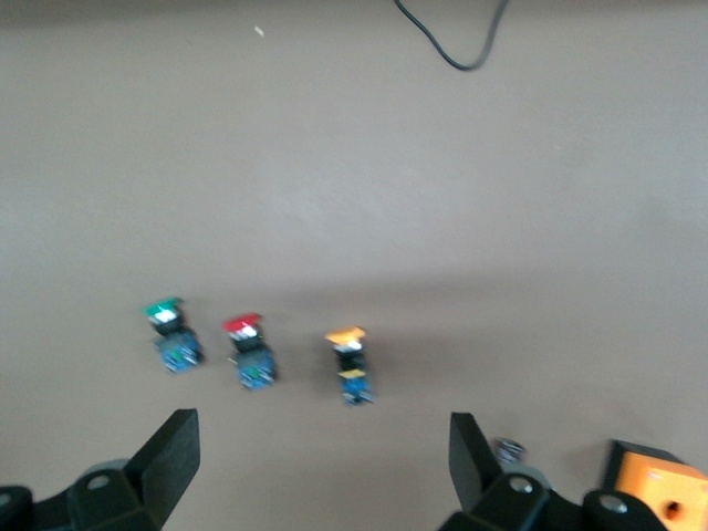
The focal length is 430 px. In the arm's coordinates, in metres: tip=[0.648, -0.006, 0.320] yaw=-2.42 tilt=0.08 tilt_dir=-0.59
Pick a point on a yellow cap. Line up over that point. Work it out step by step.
Yellow cap: at (350, 334)
Going straight down, the gripper lands at: (350, 308)
Error right in the picture ~ 0.000 m
Error up in the picture ~ -0.025 m
Picture right, in the arm's axes = (cos(yaw), sin(yaw)) = (cos(-2.42), sin(-2.42)) = (-0.751, -0.661)
Picture up, in the arm's axes = (-sin(yaw), cos(yaw)) = (0.661, -0.751)
Move = error right * picture right + error up * picture up = 0.000 * (-0.751, -0.661) + (-0.025) * (0.661, -0.751) = (-0.017, 0.019) m
New position = tip + move = (0.648, -0.006) + (-0.017, 0.019) = (0.631, 0.013) m
Length of the move = sqrt((-0.017)**2 + 0.019**2) = 0.025 m
Lined up before the move (within 0.02 m)? 0.025 >= 0.02, so no
